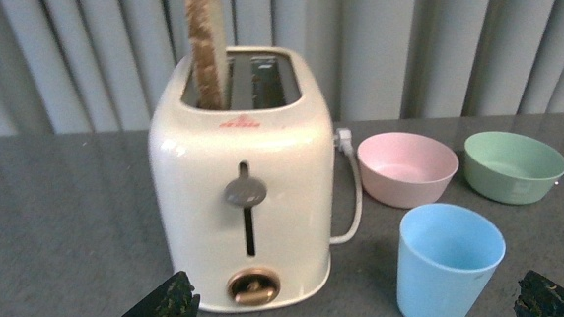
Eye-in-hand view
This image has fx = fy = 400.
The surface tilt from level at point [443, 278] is 82 deg.
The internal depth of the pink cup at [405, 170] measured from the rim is 1.6 inches.
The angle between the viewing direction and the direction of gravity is 60 deg.
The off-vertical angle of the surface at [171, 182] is 5 deg.
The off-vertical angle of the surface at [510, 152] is 20 deg.
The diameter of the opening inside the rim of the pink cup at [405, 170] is 4.4 inches.
